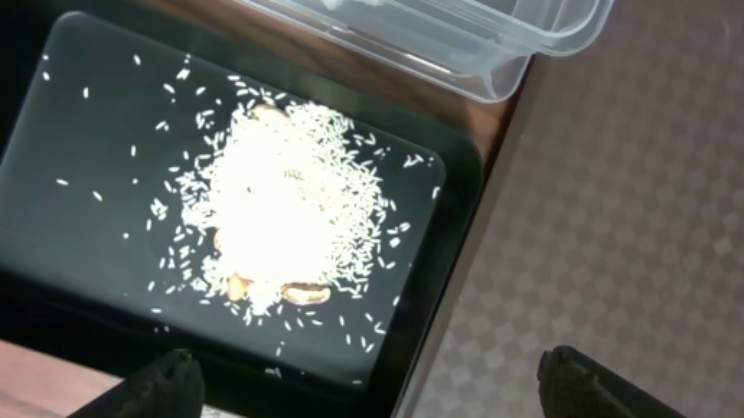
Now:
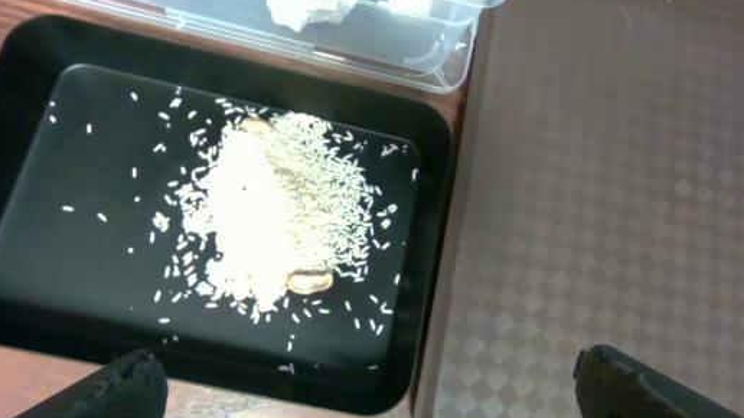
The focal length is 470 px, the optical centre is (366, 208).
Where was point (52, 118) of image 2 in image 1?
[45, 75]
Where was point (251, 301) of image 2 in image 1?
[245, 304]
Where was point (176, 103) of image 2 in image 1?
[184, 74]
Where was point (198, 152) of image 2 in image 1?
[203, 136]
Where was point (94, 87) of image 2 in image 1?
[93, 42]
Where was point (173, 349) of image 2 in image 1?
[163, 339]
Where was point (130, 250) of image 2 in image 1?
[125, 235]
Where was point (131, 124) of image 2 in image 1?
[133, 93]
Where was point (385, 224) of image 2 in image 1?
[394, 242]
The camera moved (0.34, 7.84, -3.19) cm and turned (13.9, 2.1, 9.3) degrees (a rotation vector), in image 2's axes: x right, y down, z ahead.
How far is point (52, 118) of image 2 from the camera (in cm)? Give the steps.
Match in image 1: (45, 75)
Lens distortion: small
Without the rotation = (45, 75) rotated by (-13.9, -2.1, -9.3) degrees = (19, 244)
Disparity in y = 244 - 118 = 126 px
Pixels from centre = 244 - 208 = 36 px
Depth = (focal length * move down - pixels from centre * move ahead) / disparity = (470 * 7.84 - 36 * (-3.19)) / 126 = (3684.8 - (-114.84)) / 126 = 3799.64 / 126 = 30.2 cm
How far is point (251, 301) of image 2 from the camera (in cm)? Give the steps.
Match in image 1: (245, 304)
Lens distortion: small
Without the rotation = (245, 304) rotated by (-13.9, -2.1, -9.3) degrees = (243, 455)
Disparity in y = 455 - 301 = 154 px
Pixels from centre = 455 - 208 = 247 px
Depth = (focal length * move down - pixels from centre * move ahead) / disparity = (470 * 7.84 - 247 * (-3.19)) / 154 = (3684.8 - (-787.93)) / 154 = 4472.73 / 154 = 29.0 cm
